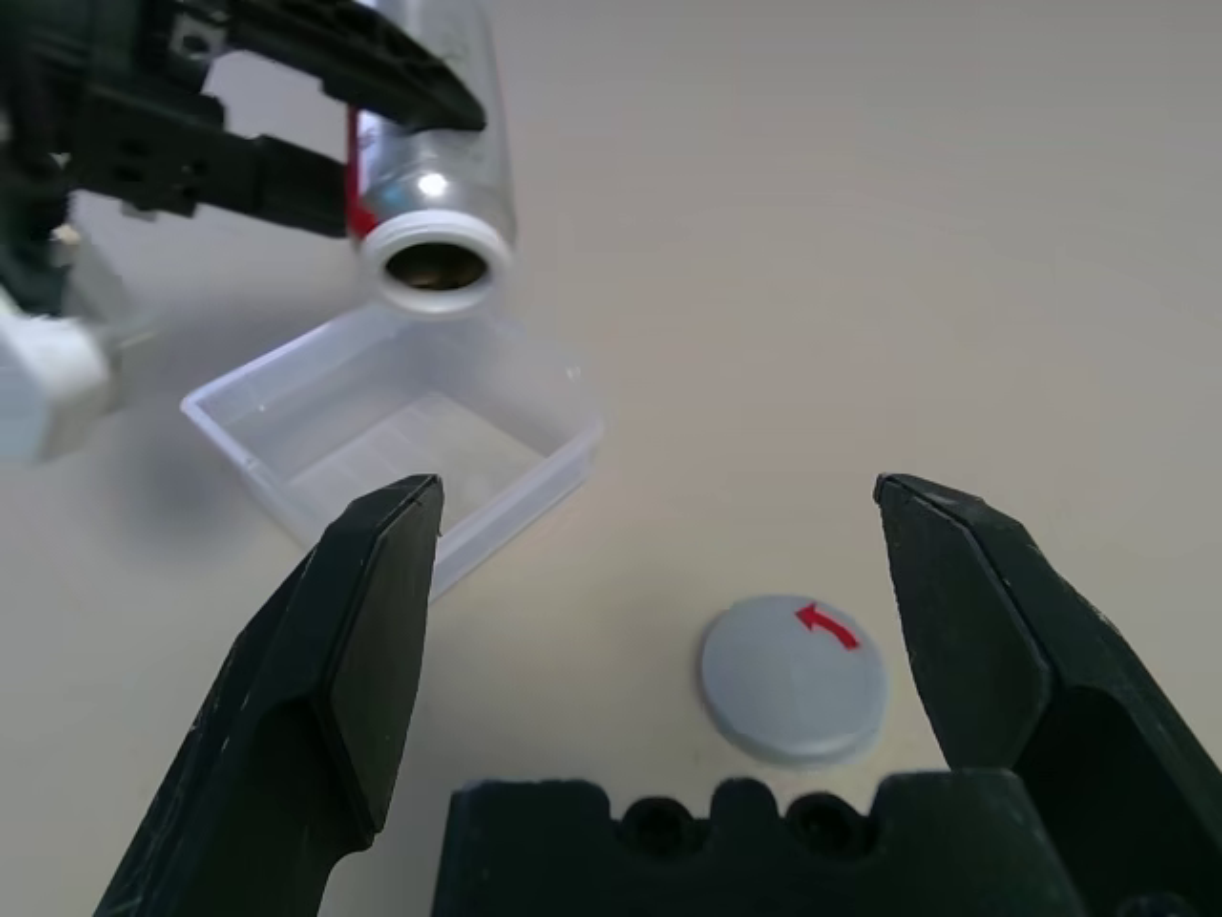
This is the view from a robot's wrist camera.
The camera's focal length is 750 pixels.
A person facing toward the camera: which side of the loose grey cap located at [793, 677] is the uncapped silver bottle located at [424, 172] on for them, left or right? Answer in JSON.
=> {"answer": "right"}
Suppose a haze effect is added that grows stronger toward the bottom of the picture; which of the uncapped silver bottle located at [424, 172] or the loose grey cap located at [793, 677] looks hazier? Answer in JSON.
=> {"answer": "the loose grey cap"}
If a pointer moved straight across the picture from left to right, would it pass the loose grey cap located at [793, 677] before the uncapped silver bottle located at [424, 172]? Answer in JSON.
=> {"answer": "no"}
